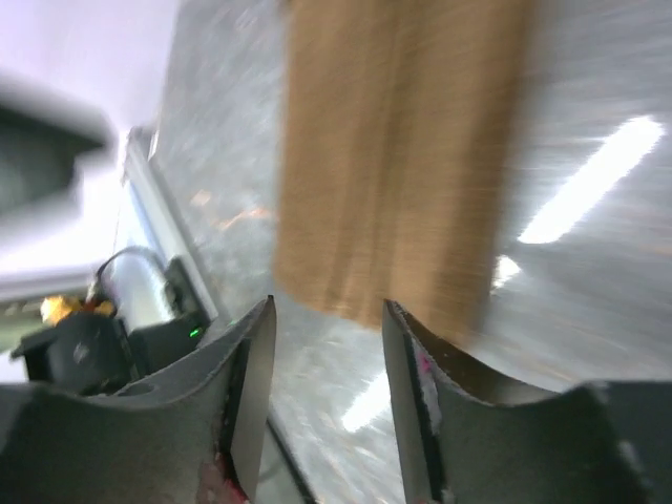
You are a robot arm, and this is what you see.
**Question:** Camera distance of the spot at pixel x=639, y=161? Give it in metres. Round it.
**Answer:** Looks like 0.14 m.

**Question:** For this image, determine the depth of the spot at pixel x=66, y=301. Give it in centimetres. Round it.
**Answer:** Around 73 cm.

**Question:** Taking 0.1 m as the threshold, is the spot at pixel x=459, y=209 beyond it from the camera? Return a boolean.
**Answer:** True

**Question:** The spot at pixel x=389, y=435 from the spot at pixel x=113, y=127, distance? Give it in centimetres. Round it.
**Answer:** 52 cm or so.

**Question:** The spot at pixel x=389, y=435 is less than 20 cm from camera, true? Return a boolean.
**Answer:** False

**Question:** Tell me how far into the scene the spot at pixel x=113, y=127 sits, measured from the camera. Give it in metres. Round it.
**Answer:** Roughly 0.55 m.

